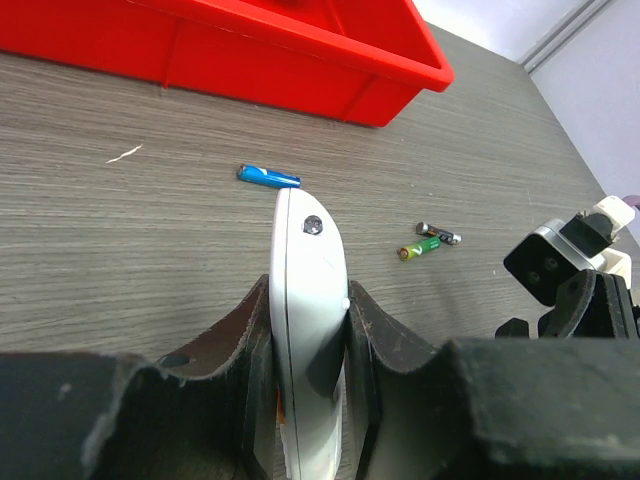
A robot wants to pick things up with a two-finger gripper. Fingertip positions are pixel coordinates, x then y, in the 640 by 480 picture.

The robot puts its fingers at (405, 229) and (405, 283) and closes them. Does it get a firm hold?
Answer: No

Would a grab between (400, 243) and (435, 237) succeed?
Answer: No

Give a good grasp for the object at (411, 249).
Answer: [[404, 204], [441, 275]]

